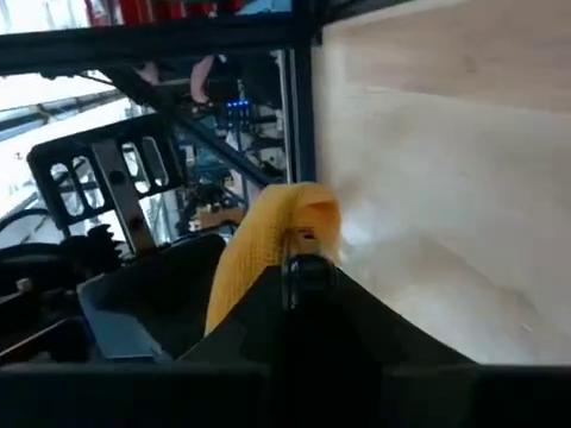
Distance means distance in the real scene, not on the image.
**How much is the distance from pixel [435, 98] to pixel [156, 366]?**
Approximately 10.3 inches.

**how far is it pixel [375, 114] to pixel [431, 344]**
Approximately 12.6 inches.

**What's the camera's distance to pixel [156, 366]?**
Approximately 1.4 inches.

**how far away is pixel [435, 98] from the camera in this shot**
Approximately 10.0 inches.

**What depth would a depth sensor at the camera report for pixel [317, 50]?**
Approximately 17.9 inches.

**What is the distance between the camera and pixel [375, 303]?**
Approximately 3.2 inches.

**Is pixel [375, 114] less than 6.7 inches out from the lens? Write 1 for yes and 0 for no.**
0

**How far is pixel [317, 50] from pixel [483, 213]?**
Approximately 12.2 inches.

